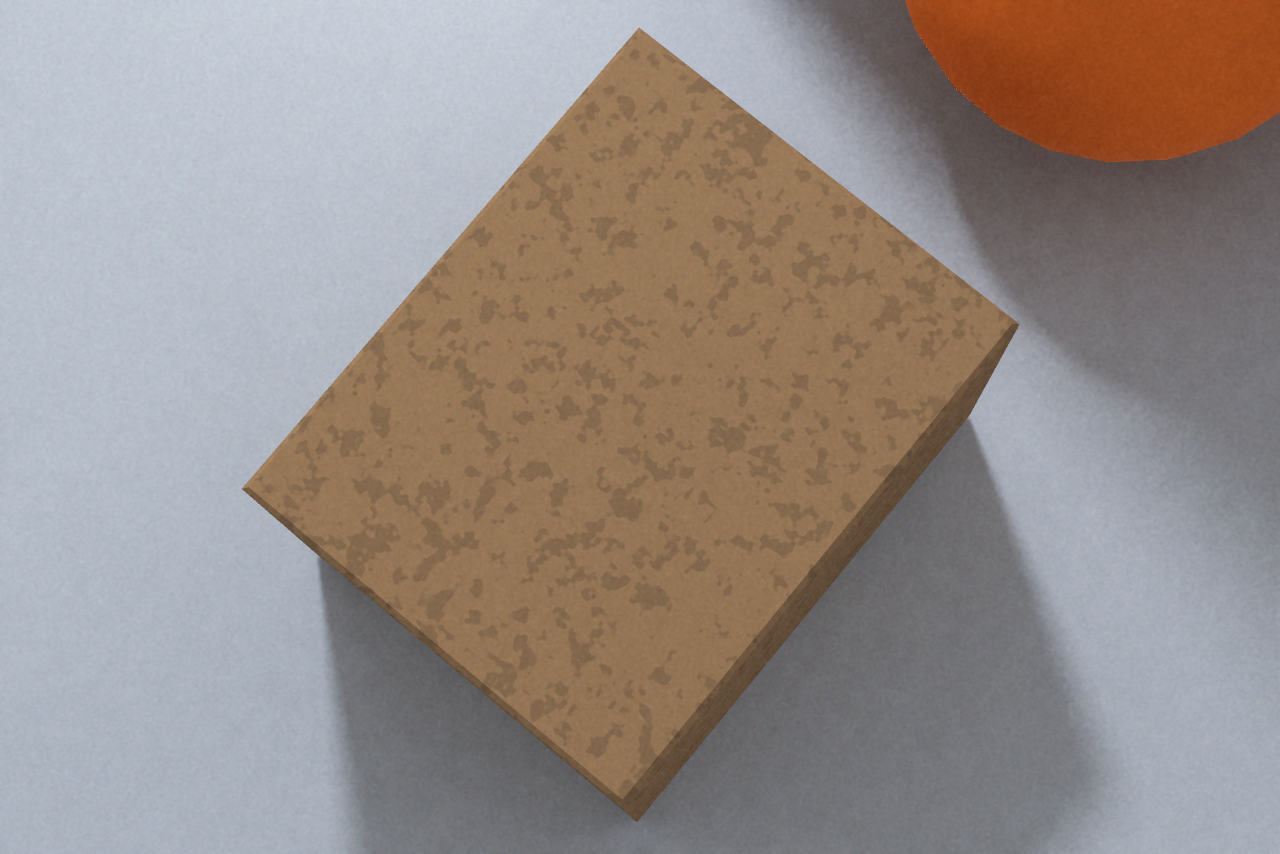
Prompt: Distance from the box near 636,421 to the surface at 1069,4? No need to be exact.
Response: 9 cm

Prompt: What depth would a depth sensor at the camera report for the surface at 1026,63? No need to be exact.
Response: 37 cm

Prompt: At what distance from the camera does the box near 636,421 appear? No need to be exact.
Response: 34 cm

Prompt: Tell me how far it is between the surface at 616,657 and the surface at 347,267. No need to be exact.
Response: 11 cm

Prompt: I'm checking: the surface at 1069,4 further than 20 cm from the camera?
Response: yes

Prompt: How far is the surface at 616,657 from where the picture was taken? No need to be exact.
Response: 33 cm

Prompt: Please identify which of the surface at 632,721 and the surface at 442,244 is nearest the camera.
Response: the surface at 632,721

